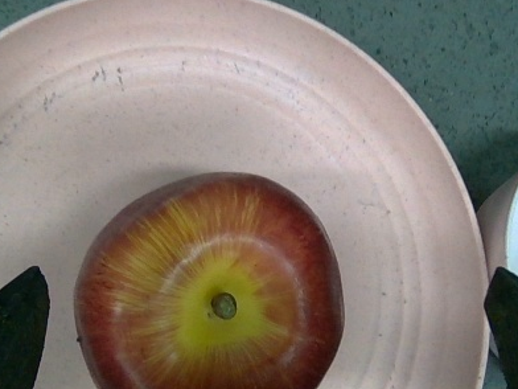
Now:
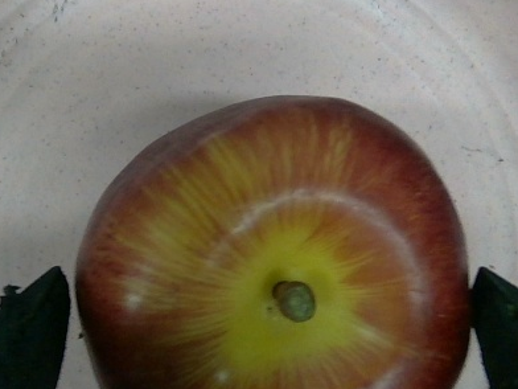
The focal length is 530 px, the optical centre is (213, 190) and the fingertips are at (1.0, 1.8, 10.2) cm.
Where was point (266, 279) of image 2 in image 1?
[206, 291]
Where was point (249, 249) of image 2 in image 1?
[194, 272]
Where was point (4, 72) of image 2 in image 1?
[5, 149]
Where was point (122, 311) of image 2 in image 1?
[112, 313]
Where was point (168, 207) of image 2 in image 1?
[143, 245]
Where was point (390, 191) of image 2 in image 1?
[283, 235]
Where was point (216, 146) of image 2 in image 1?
[173, 206]
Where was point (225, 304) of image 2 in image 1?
[178, 308]
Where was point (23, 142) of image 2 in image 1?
[19, 203]
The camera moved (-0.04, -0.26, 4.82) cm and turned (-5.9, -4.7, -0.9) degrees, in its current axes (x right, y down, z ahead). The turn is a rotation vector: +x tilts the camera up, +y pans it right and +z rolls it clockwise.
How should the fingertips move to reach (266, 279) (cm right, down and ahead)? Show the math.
Same point in image 1: (206, 291)
Lens distortion: small
Corrected for the turn = (206, 291) rotated by (5.9, 4.7, 0.9) degrees = (248, 236)
Parallax in y = 236 - 279 = -43 px
Pixels from centre = 236 - 190 = 46 px
Depth = (focal length * move down - pixels from centre * move ahead) / parallax = (530 * (-0.26) - 46 * 4.82) / (-43) = (-137.8 - 221.72) / (-43) = -359.52 / (-43) = 8.4 cm
Right of the camera = (x - centre x) * depth / focal length = (266 - 213) * 8.4 / 530 = 0.8 cm
Down from the camera = (y - centre y) * depth / focal length = (279 - 190) * 8.4 / 530 = 1.4 cm
Offset = (right, down, depth) - fingertips = (0.8, 1.4, 8.4) - (1.0, 1.8, 10.2) = (-0.2, -0.4, -1.8) cm
Between the fingers? maybe
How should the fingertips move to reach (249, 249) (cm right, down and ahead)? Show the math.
Same point in image 1: (194, 272)
Lens distortion: small
Corrected for the turn = (194, 272) rotated by (5.9, 4.7, 0.9) degrees = (237, 217)
Parallax in y = 217 - 249 = -32 px
Pixels from centre = 217 - 190 = 27 px
Depth = (focal length * move down - pixels from centre * move ahead) / parallax = (530 * (-0.26) - 27 * 4.82) / (-32) = (-137.8 - 130.14) / (-32) = -267.94 / (-32) = 8.4 cm
Right of the camera = (x - centre x) * depth / focal length = (249 - 213) * 8.4 / 530 = 0.6 cm
Down from the camera = (y - centre y) * depth / focal length = (249 - 190) * 8.4 / 530 = 0.9 cm
Offset = (right, down, depth) - fingertips = (0.6, 0.9, 8.4) - (1.0, 1.8, 10.2) = (-0.4, -0.9, -1.8) cm
Between the fingers? maybe
